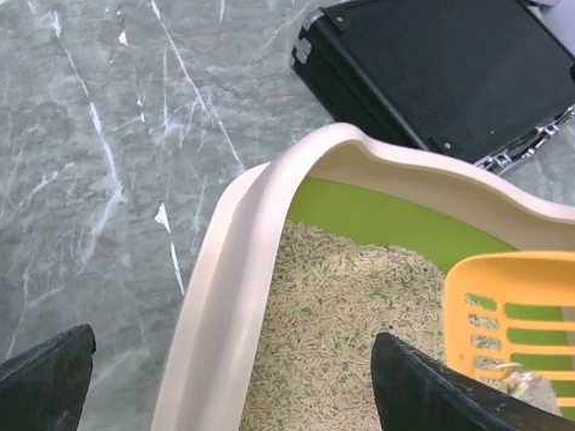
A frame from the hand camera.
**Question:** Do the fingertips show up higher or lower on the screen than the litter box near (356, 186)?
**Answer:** lower

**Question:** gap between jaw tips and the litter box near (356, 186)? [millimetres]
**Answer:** 227mm

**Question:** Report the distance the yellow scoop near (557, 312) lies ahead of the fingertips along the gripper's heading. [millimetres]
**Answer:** 42mm

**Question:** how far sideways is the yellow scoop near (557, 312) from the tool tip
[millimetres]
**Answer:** 138mm right

